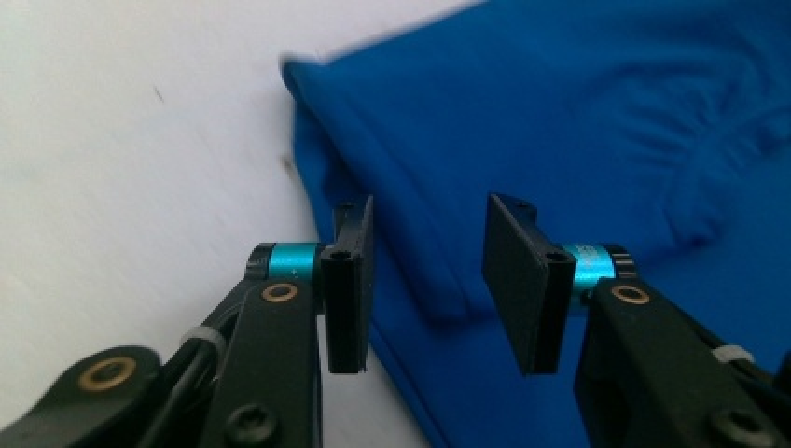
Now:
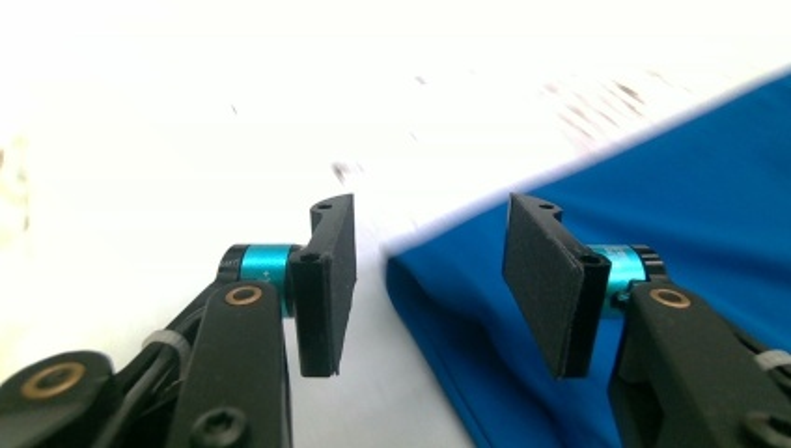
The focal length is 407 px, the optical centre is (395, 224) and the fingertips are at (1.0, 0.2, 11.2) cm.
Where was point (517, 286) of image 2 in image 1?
[494, 284]
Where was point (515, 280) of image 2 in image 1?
[492, 278]
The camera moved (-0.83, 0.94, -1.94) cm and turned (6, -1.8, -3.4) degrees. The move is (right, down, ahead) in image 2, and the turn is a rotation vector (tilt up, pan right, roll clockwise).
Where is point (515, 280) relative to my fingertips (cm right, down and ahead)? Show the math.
Same point in image 1: (492, 278)
Lens distortion: small
Without the rotation = (492, 278) rotated by (-6, 1.8, 3.4) degrees = (503, 329)
Disparity in y = 329 − 280 = 49 px
Pixels from centre = 329 − 224 = 105 px
Depth = (focal length × move down − pixels from centre × move ahead) ÷ disparity = (407 × 0.94 − 105 × (-1.94)) ÷ 49 = (382.58 − (-203.7)) ÷ 49 = 586.28 ÷ 49 = 12.0 cm
Right of the camera = (x − centre x) × depth ÷ focal length = (515 − 395) × 12.0 ÷ 407 = 3.5 cm
Down from the camera = (y − centre y) × depth ÷ focal length = (280 − 224) × 12.0 ÷ 407 = 1.7 cm
Offset = (right, down, depth) − fingertips = (3.5, 1.7, 12.0) − (1.0, 0.2, 11.2) = (2.5, 1.5, 0.8) cm
If I closed now, would that point be between the fingertips? maybe
